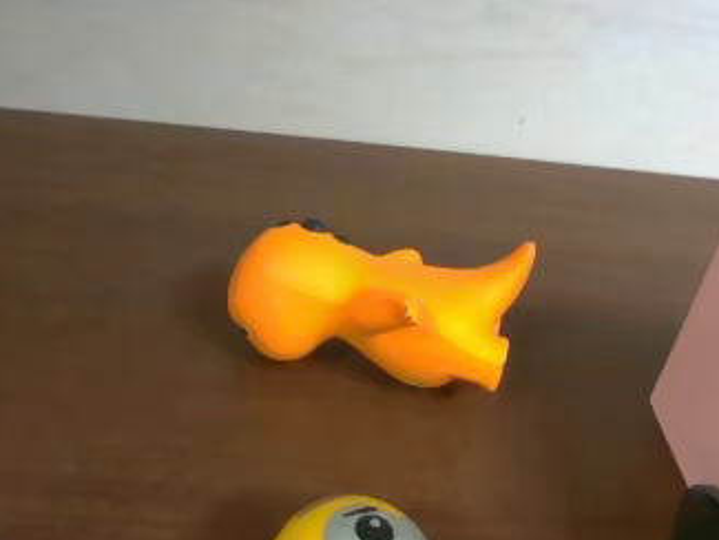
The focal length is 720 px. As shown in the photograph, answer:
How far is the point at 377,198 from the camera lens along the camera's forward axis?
0.535 metres

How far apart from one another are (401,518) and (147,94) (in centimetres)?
47.1

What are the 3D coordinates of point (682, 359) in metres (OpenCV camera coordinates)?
(0.154, 0.043, 0.346)

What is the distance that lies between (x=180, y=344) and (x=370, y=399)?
0.103 metres

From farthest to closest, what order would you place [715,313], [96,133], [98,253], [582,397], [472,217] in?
1. [96,133]
2. [472,217]
3. [98,253]
4. [582,397]
5. [715,313]

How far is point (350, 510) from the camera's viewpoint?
23.7 cm

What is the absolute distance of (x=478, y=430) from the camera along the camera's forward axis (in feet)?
1.128

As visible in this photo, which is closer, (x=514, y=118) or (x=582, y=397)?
(x=582, y=397)

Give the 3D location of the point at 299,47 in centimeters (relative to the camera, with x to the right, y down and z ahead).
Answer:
(-4.9, -18.0, 58.2)

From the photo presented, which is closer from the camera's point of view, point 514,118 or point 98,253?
point 98,253

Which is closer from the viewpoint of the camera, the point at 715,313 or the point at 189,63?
the point at 715,313

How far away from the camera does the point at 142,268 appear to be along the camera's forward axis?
427 millimetres

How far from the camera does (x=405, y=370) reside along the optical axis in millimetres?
340

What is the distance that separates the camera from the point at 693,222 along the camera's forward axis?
0.557 meters

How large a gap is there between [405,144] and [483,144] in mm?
67

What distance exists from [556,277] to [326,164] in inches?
8.16

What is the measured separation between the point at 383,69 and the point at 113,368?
350 mm

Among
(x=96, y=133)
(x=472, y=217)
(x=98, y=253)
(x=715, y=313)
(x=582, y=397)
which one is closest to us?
(x=715, y=313)

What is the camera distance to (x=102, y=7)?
566 mm

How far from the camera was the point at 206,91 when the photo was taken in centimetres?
60.1

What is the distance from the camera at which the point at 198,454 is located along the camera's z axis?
311mm

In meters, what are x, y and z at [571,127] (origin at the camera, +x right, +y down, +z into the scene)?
(0.180, -0.121, 0.615)

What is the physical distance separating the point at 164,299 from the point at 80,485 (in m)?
0.132
